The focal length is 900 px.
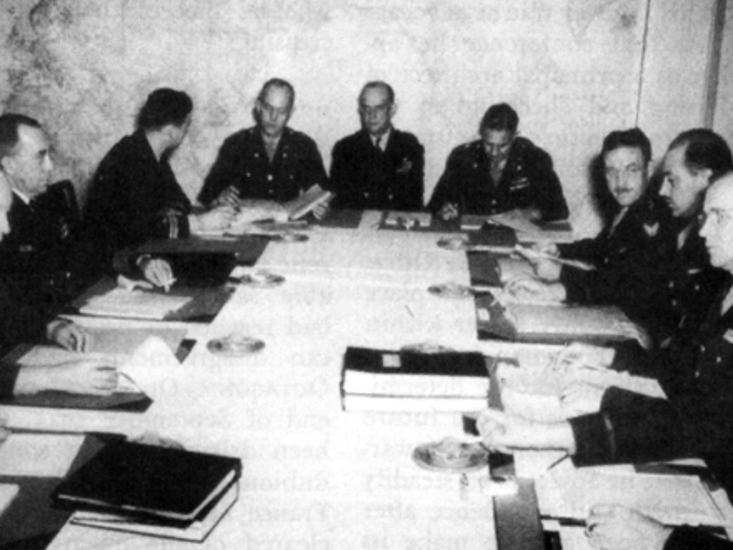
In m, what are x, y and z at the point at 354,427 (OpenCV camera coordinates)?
(-0.02, 0.30, 1.75)

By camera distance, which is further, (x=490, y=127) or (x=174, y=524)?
(x=490, y=127)

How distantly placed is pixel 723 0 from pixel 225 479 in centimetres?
445

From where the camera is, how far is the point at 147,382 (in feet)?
5.94

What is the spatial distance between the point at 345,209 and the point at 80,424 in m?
2.87

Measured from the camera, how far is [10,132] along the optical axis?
2797 mm

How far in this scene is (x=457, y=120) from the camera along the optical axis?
5.23 m

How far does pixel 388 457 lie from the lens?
1.62 m

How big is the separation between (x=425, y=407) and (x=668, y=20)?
392 cm

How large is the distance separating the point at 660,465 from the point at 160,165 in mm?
2774

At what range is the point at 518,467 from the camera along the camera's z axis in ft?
5.33

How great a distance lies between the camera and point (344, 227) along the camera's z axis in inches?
150

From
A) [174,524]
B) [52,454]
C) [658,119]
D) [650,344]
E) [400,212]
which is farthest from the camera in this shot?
[658,119]

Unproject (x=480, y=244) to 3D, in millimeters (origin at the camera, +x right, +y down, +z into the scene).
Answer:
(440, -119, 3499)

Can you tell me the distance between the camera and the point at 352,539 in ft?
4.43

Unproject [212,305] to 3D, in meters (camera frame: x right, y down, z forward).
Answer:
(-0.43, 0.09, 2.53)

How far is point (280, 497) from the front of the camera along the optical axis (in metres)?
1.47

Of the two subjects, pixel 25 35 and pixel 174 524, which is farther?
pixel 25 35

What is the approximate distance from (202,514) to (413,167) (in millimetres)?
3641

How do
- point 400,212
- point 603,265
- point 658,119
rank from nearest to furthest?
1. point 603,265
2. point 400,212
3. point 658,119

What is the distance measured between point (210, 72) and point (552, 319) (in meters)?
3.38

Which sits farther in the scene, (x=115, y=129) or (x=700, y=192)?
(x=115, y=129)

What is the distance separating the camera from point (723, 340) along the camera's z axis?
2.08 meters
